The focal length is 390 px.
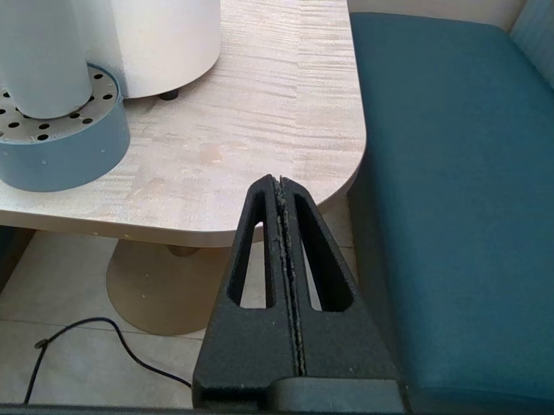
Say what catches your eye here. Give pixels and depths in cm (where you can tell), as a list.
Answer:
- cable (94, 320)
- grey-green cup (25, 47): 24.5 cm

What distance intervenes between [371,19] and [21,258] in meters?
1.301

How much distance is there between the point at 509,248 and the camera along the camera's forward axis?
0.698 meters

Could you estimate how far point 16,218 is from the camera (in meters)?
0.287

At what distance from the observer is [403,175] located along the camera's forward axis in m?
0.804

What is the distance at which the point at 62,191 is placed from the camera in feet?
0.993

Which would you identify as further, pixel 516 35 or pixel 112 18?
pixel 516 35

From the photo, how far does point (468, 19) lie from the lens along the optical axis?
1398mm

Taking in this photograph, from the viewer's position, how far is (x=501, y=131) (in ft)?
3.052

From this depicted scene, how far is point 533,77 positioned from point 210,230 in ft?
3.900

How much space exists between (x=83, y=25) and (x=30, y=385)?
871 mm

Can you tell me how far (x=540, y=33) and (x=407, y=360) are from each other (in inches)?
45.90

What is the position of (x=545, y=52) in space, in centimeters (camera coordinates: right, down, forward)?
(78.2, -45.7, 122.0)

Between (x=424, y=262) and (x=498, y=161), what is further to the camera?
(x=498, y=161)

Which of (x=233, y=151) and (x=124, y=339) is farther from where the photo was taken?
(x=124, y=339)

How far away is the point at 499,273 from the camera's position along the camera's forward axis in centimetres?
66.0

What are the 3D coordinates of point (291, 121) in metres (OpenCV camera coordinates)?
(0.013, -0.085, 0.390)

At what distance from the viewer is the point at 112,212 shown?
29.4cm
